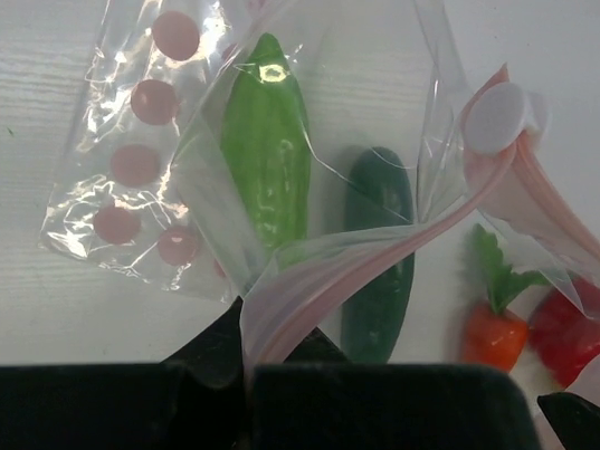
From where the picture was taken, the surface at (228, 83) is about 25.4 centimeters away.
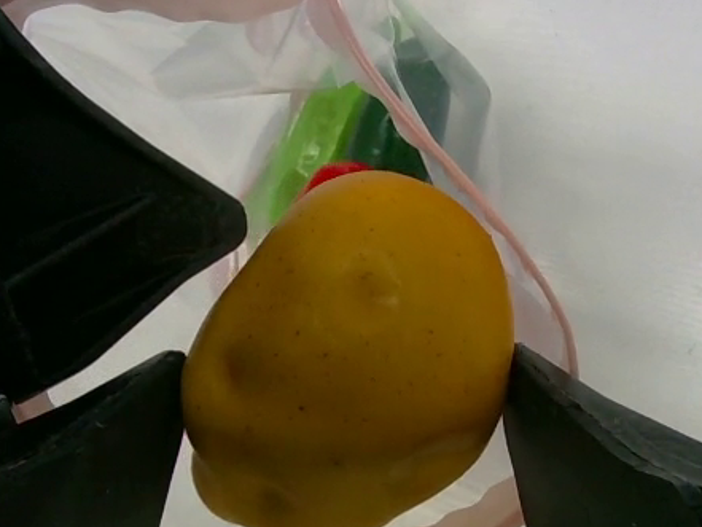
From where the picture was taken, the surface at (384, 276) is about 11.9 centimeters away.
